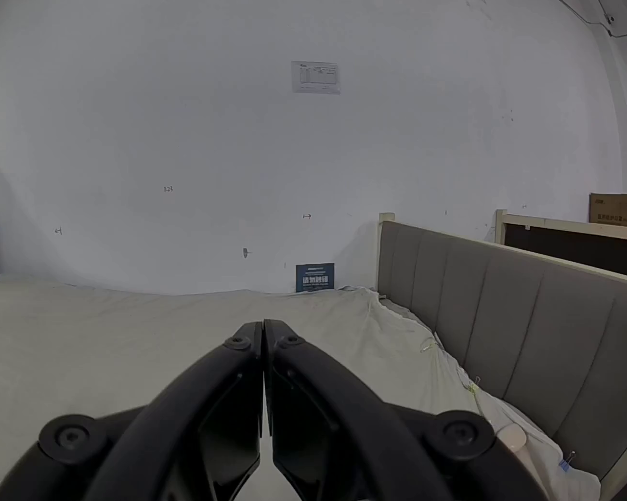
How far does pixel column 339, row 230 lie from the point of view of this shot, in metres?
1.23
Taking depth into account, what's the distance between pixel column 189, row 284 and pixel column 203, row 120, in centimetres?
74
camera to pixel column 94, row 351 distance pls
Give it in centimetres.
56
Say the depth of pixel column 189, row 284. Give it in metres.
1.15
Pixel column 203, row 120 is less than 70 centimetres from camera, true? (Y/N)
N.
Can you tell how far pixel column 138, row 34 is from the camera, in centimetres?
84
